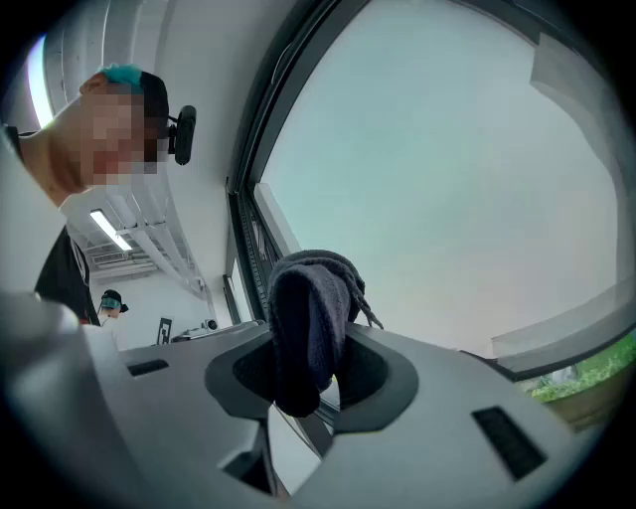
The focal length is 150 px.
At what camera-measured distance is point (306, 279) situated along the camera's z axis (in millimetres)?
79

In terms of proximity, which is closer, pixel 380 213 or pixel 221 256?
pixel 380 213

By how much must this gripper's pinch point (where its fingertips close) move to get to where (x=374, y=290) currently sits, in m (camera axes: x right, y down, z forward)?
(0.133, 0.037, 0.209)

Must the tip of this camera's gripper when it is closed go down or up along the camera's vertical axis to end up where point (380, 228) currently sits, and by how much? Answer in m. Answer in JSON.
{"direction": "up", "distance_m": 0.094}

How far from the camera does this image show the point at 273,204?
0.511 m

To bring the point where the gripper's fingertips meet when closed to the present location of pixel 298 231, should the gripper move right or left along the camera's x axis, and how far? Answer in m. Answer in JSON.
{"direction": "left", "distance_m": 0.050}

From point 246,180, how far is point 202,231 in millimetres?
604

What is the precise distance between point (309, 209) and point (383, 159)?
0.223m

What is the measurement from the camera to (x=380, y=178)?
23.7cm

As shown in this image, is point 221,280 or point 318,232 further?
point 221,280

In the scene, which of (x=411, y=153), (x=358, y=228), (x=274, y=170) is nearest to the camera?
(x=411, y=153)

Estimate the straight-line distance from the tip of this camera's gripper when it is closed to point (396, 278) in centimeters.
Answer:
22.8

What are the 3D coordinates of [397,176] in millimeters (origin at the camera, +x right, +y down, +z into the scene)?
(131, -121, 215)

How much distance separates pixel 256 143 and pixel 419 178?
1.406 feet

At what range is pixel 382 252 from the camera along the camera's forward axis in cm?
27.8

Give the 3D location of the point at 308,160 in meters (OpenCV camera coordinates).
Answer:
(-0.021, -0.224, 0.342)

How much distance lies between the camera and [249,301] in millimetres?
435

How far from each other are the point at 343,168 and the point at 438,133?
18.2cm

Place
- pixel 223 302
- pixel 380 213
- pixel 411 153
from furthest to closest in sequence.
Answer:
pixel 223 302 > pixel 380 213 > pixel 411 153

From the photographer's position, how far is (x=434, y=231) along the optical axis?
19.7 cm

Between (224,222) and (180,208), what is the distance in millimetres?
286

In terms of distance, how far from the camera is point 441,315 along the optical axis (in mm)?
212

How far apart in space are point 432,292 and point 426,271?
1.60 inches

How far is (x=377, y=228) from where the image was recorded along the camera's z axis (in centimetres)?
27.1

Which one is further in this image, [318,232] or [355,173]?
[318,232]

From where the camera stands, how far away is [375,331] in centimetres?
7.9

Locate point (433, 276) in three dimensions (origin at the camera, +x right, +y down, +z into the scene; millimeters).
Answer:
(197, 45, 214)
